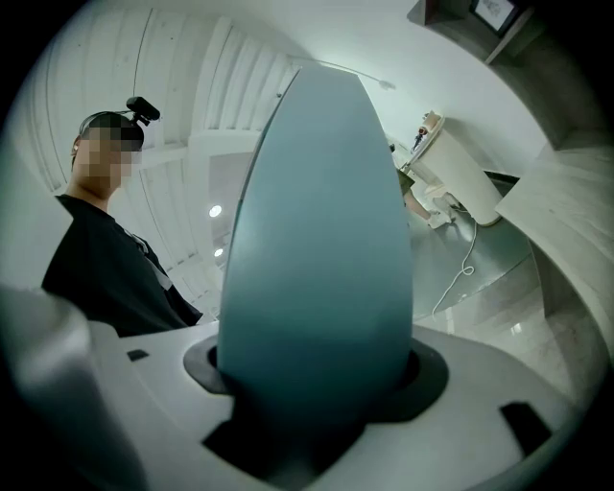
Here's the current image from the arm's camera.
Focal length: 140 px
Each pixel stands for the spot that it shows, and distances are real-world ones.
As the crow flies, the spot at pixel 246,136 to the spot at pixel 202,271 is 3.03m.
As the crow flies, the spot at pixel 184,203 to the spot at pixel 199,272 is 1.92m.
As the crow flies, the spot at pixel 188,218 to the spot at pixel 177,269 is 1.22m.
The image puts the spot at pixel 187,290 at a depth of 2.88m.
